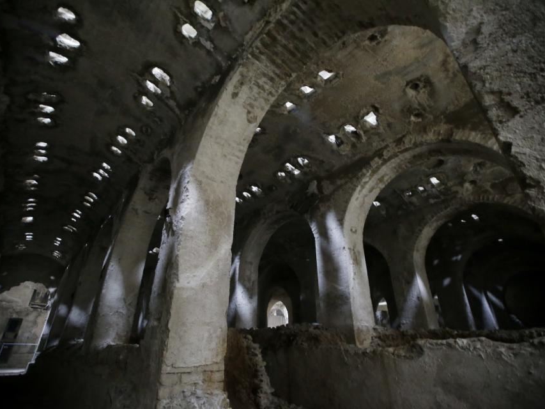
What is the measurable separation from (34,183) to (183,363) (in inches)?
391

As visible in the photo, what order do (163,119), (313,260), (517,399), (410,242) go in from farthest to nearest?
(313,260) → (410,242) → (163,119) → (517,399)

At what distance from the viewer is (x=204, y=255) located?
360 centimetres

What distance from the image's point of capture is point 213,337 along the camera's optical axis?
3270 millimetres

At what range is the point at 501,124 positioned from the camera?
5.32 feet

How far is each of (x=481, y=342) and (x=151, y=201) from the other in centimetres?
682

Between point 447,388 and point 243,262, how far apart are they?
7053 millimetres

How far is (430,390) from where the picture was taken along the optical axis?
3.64 m

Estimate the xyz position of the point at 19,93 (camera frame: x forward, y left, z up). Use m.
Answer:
(5.77, 5.13, 2.25)

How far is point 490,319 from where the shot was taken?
12.9m

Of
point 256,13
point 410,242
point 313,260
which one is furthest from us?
point 313,260

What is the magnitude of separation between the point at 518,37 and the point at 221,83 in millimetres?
3717

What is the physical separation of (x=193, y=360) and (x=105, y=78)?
515 centimetres

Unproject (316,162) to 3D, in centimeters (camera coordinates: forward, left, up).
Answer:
(766, -117, 113)

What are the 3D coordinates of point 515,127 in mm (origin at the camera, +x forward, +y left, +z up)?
(1593, -1325, 420)

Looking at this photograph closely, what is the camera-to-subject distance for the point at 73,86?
221 inches

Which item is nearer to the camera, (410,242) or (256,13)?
(256,13)

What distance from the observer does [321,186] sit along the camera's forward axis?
26.2 ft

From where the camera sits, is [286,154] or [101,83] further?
[286,154]

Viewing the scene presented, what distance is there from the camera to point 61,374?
715cm

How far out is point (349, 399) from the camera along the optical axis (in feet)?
14.6

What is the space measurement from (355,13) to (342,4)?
194mm
